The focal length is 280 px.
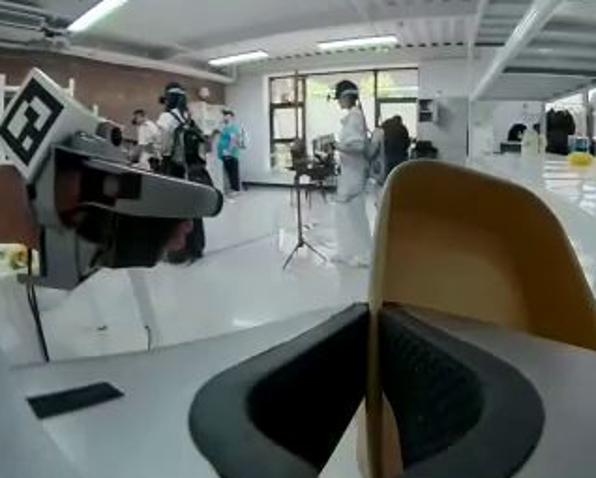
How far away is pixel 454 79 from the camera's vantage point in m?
3.398

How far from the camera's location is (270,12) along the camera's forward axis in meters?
3.005

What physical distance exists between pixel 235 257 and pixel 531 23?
2814 millimetres

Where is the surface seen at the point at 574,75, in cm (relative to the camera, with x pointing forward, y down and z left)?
(69.1, -65.2, -116.9)

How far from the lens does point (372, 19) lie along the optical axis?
8.779 ft

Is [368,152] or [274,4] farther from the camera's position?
[274,4]

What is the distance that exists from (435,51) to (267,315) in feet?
14.002

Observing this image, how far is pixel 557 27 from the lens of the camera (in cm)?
36.7

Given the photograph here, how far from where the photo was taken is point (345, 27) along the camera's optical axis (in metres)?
2.963

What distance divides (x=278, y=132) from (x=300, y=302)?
3297 mm

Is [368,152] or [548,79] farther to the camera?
[368,152]

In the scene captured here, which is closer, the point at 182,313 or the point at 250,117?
the point at 182,313

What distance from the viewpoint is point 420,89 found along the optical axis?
12.133 feet

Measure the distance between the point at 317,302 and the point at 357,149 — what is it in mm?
1132

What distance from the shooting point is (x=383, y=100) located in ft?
12.926

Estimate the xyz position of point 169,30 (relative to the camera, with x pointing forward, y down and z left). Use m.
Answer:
(3.608, -2.919, 2.171)

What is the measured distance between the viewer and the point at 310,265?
2601mm

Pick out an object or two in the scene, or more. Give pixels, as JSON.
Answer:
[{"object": "container", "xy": [480, 240]}]
